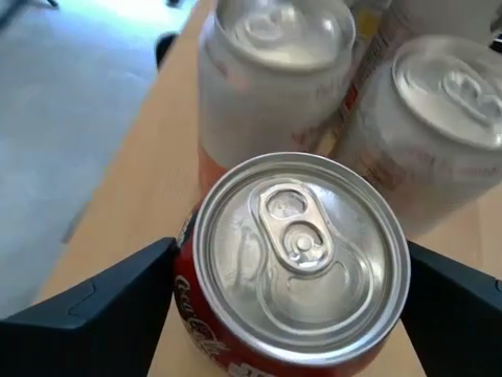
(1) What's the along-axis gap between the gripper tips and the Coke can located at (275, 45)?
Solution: Approx. 1.4in
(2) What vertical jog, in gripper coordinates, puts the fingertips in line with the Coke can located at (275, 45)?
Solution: Up: 2.5in
